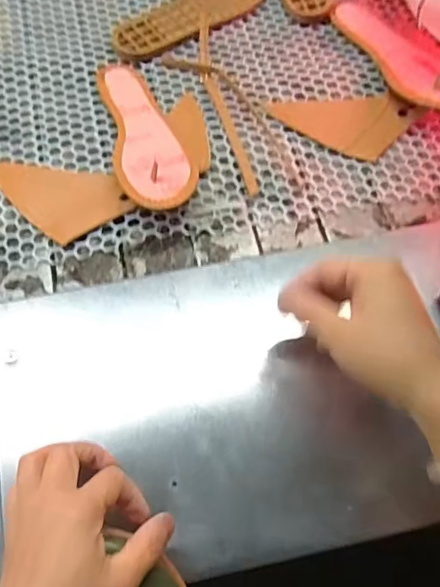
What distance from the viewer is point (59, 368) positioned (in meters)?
0.39

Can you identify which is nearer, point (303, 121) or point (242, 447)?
point (242, 447)

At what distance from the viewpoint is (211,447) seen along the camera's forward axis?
359 mm

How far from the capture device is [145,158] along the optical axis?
49.9 cm

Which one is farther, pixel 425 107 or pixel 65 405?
pixel 425 107

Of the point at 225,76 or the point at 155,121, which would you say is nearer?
the point at 155,121

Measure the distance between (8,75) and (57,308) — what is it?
329 mm

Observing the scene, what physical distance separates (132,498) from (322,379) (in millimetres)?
167

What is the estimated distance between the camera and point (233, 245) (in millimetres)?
493

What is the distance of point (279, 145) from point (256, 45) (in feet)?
0.52

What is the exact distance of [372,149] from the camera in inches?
22.04

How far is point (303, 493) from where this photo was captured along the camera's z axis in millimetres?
355

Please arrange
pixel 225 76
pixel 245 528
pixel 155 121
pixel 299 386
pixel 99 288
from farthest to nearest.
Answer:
pixel 225 76, pixel 155 121, pixel 99 288, pixel 299 386, pixel 245 528

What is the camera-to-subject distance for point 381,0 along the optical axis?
2.234ft

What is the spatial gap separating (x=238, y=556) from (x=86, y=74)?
0.52 metres

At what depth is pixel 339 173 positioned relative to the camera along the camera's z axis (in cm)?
54.4

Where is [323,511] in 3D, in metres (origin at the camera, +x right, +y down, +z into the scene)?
(0.074, 0.157, 0.352)

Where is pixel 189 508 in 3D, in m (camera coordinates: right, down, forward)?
(-0.022, 0.151, 0.337)

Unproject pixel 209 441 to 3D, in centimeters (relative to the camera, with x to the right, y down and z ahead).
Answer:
(-0.8, 11.0, 36.1)

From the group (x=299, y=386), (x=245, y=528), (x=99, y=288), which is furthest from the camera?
(x=99, y=288)

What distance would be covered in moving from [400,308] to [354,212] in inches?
9.10

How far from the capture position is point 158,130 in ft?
1.73

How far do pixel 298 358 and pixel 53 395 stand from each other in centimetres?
19.4
